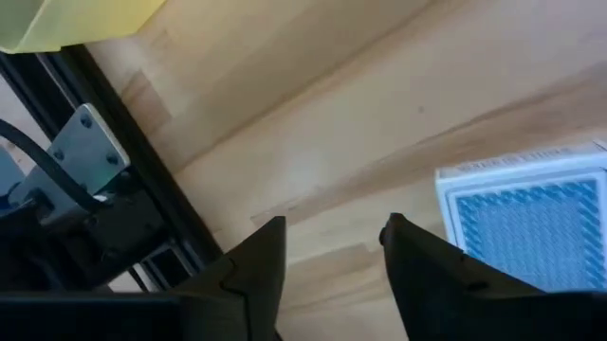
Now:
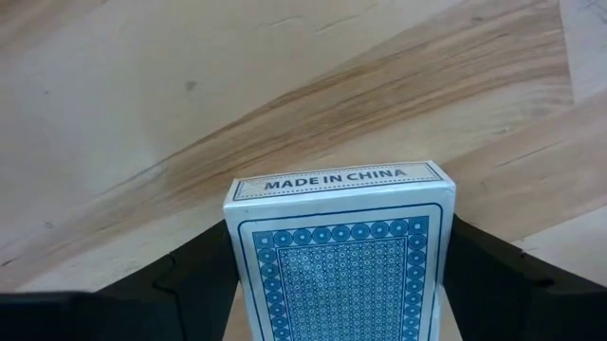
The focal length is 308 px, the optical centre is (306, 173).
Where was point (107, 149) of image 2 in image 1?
[364, 145]
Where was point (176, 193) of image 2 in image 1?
[399, 173]
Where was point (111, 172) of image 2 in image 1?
[363, 158]
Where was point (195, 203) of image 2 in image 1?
[410, 180]
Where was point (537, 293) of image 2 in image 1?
on the gripper
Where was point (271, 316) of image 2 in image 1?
hidden
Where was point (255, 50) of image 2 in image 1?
[466, 90]
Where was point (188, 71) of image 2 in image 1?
[422, 102]
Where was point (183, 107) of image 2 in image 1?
[415, 122]
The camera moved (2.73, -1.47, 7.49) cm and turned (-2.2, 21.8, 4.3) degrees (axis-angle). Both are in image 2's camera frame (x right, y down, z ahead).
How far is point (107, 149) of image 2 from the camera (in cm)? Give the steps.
In image 1: (364, 145)
Lens distortion: small
Corrected for the turn = (364, 145) rotated by (2.2, -21.8, -4.3) degrees = (243, 133)
Disparity in x = 243 - 107 = 136 px
Pixels from centre = 243 - 306 = -63 px
Depth = (focal length * move right - pixels from centre * move ahead) / disparity = (308 * 2.73 - (-63) * 7.49) / 136 = (840.84 - (-471.87)) / 136 = 1312.71 / 136 = 9.7 cm
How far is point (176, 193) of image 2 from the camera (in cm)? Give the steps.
In image 1: (399, 173)
Lens distortion: small
Corrected for the turn = (399, 173) rotated by (2.2, -21.8, -4.3) degrees = (278, 159)
Disparity in x = 278 - 176 = 102 px
Pixels from centre = 278 - 306 = -28 px
Depth = (focal length * move right - pixels from centre * move ahead) / disparity = (308 * 2.73 - (-28) * 7.49) / 102 = (840.84 - (-209.72)) / 102 = 1050.56 / 102 = 10.3 cm
